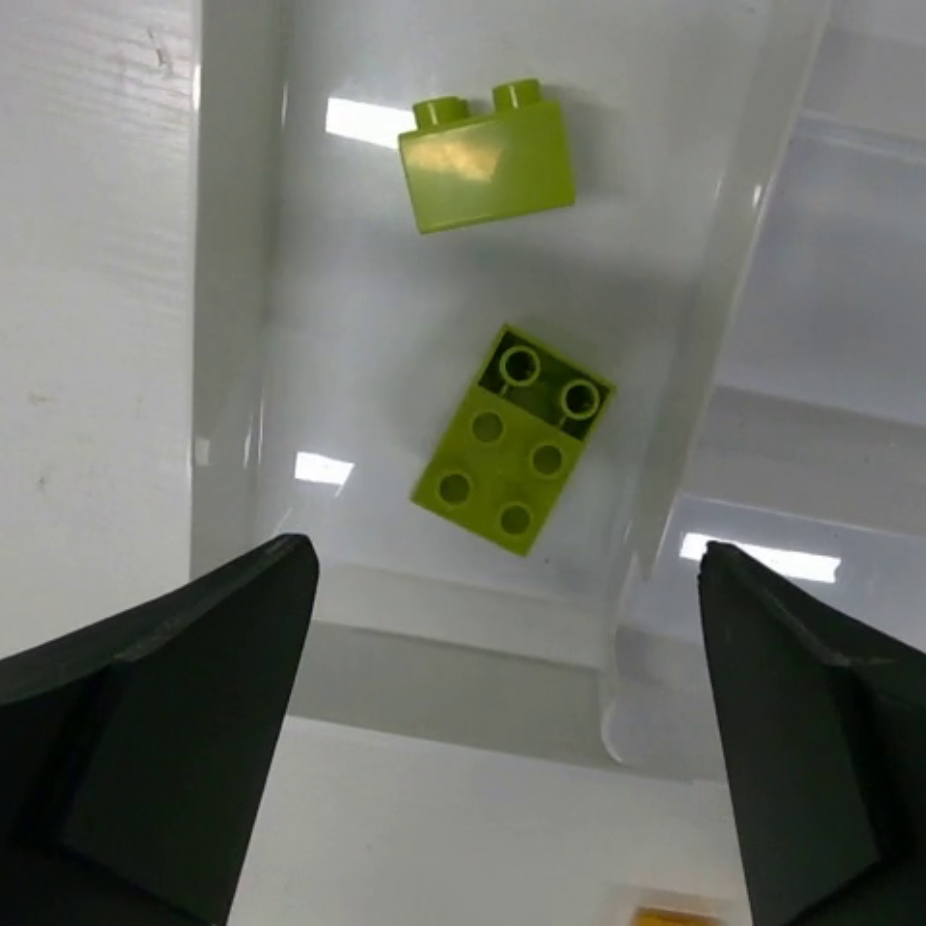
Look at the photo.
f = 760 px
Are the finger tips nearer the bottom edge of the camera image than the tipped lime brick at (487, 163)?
yes
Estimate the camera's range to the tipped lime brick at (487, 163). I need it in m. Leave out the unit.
0.144
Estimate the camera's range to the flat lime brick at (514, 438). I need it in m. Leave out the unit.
0.181
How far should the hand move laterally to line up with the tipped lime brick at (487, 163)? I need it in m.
left 0.002
